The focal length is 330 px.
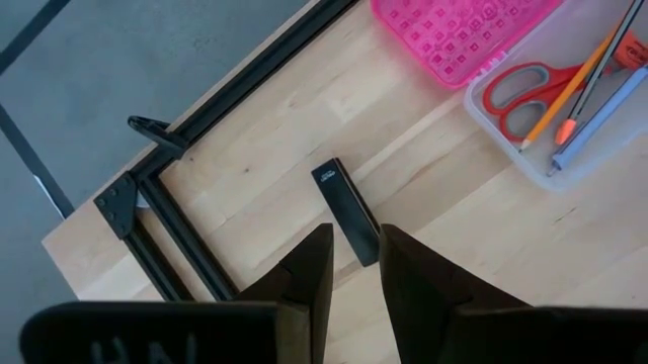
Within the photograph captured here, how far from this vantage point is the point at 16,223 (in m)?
1.419

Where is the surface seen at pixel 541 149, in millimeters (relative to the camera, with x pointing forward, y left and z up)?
(339, -223, 38)

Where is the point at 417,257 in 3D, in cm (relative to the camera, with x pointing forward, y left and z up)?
(7.9, -2.2, -1.7)

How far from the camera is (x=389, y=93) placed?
1.199ft

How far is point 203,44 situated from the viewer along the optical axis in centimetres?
126.2

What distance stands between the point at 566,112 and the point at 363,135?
0.683 ft

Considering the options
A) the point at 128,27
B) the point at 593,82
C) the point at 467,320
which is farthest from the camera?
the point at 128,27

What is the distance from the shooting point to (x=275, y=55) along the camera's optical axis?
0.381 m

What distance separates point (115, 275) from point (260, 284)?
1.453 ft

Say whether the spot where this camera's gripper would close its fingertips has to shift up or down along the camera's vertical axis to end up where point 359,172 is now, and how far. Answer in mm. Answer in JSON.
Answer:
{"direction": "up", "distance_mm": 33}

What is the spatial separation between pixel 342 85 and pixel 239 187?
0.563 ft

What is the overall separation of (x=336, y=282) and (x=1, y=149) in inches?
70.86

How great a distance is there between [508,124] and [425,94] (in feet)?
0.301

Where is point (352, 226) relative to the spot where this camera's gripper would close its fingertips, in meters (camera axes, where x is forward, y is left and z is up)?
(0.221, -0.016, -0.023)

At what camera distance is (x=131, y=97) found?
4.329 feet

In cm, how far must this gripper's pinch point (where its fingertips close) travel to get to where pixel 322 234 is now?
1.7

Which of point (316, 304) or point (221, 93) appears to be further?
point (221, 93)

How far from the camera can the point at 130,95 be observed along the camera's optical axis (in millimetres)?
1320

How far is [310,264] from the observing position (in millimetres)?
76

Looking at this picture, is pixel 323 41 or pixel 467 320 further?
pixel 323 41

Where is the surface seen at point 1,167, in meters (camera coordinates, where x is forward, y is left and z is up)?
(1.428, 1.430, 0.078)

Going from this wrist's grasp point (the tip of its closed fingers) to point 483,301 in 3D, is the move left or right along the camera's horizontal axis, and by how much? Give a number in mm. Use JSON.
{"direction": "right", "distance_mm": 18}

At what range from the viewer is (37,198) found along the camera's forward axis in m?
1.398

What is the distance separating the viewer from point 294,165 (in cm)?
38.5

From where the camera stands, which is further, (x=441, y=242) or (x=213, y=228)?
(x=213, y=228)

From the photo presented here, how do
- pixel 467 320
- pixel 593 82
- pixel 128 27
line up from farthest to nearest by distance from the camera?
1. pixel 128 27
2. pixel 593 82
3. pixel 467 320

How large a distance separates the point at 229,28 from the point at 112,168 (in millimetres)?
737
